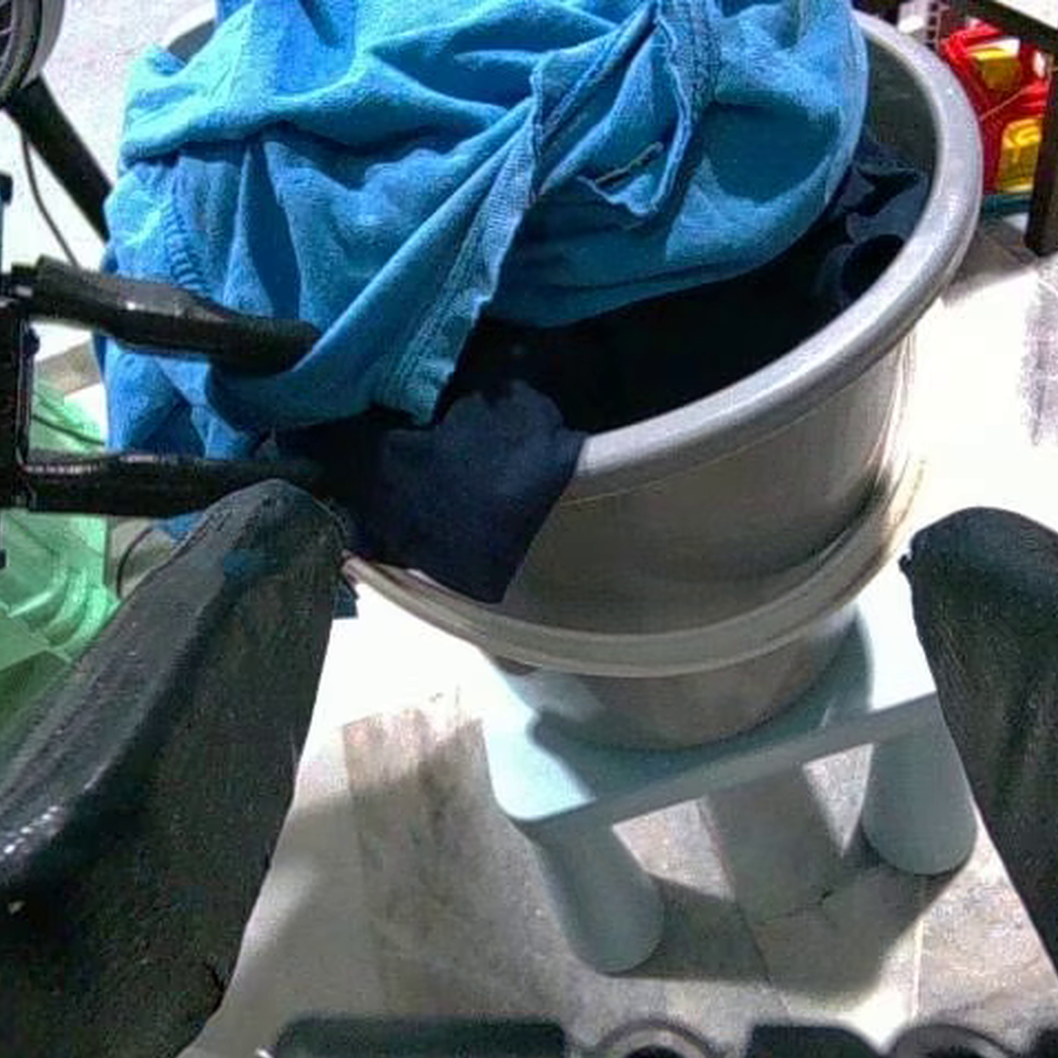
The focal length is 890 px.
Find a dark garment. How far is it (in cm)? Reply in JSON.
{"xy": [450, 499], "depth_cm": 25.5}
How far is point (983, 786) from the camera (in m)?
0.090
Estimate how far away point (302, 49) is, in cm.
26.9
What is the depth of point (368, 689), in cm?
93.6
